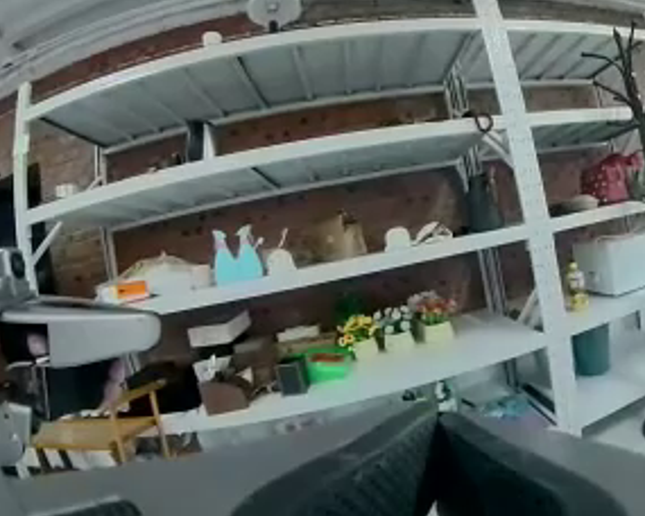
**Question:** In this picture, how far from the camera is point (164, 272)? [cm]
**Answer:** 150

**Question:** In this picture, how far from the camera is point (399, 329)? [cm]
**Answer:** 133

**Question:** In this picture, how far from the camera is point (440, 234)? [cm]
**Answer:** 118

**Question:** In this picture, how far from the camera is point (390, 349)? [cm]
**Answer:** 138

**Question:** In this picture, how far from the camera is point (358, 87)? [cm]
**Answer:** 161

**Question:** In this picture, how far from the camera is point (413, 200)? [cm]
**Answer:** 172

